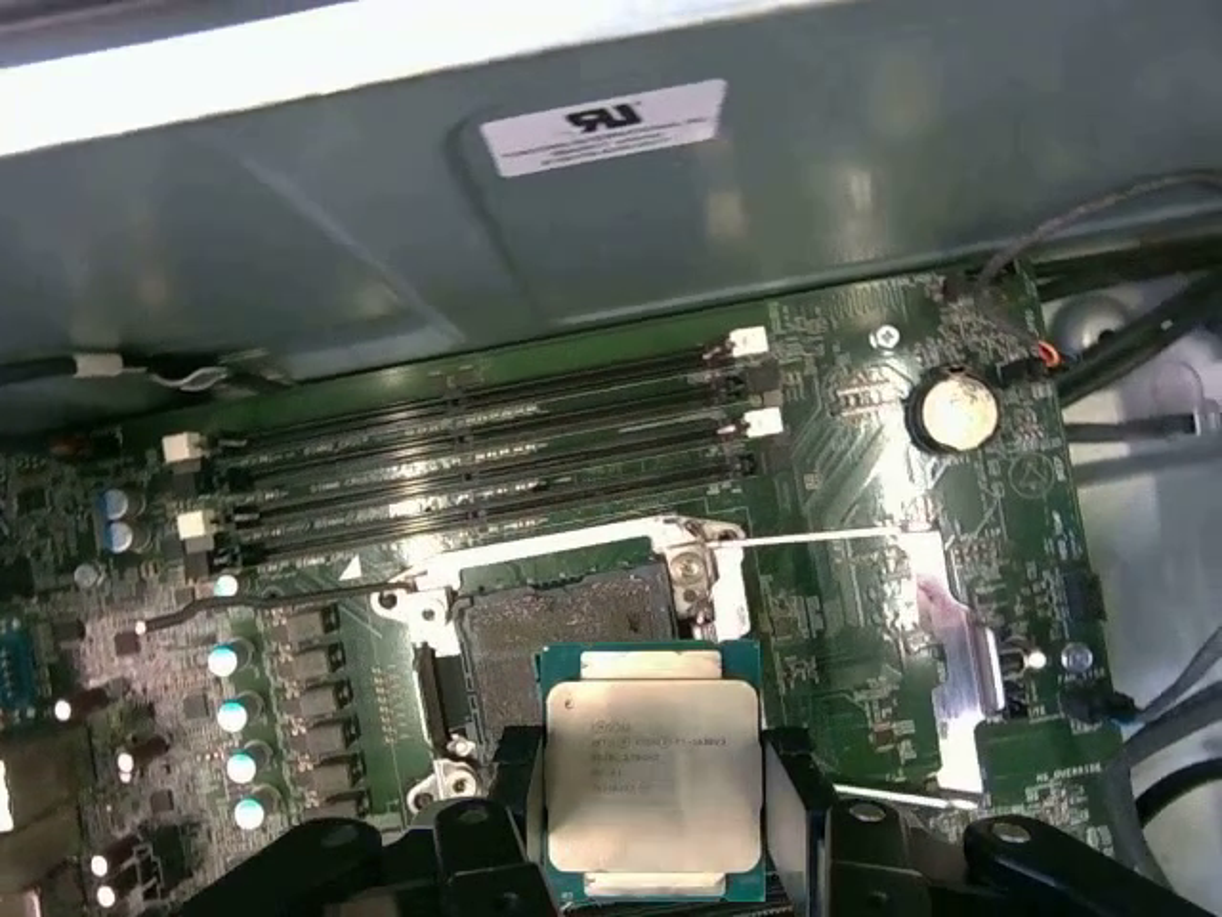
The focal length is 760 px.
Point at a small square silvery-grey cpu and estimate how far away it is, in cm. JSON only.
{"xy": [655, 784], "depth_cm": 15.1}
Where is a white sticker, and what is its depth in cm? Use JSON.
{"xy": [587, 132], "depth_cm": 9.7}
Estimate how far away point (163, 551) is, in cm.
20.8
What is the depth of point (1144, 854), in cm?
19.5
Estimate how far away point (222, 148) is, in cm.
8.6
